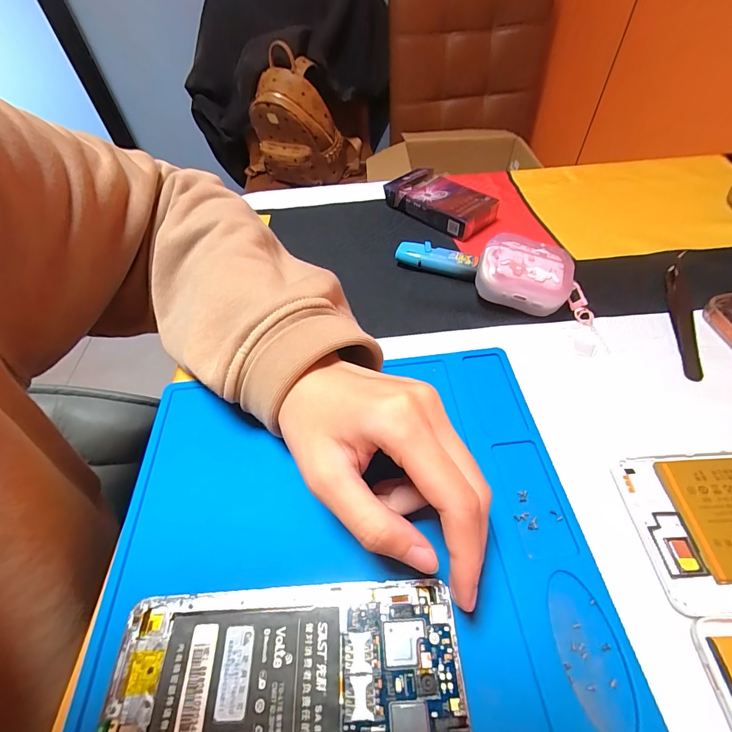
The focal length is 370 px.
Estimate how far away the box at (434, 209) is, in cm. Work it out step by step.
Edges: (391, 181), (489, 225)
Real size ≈ 10.4 cm
Size in pixels = √((489 - 391)² + (225 - 181)²) = 107 px
Distance = focal length · real size / size in pixels = 370 · 10.4 / 107 = 36.0 cm
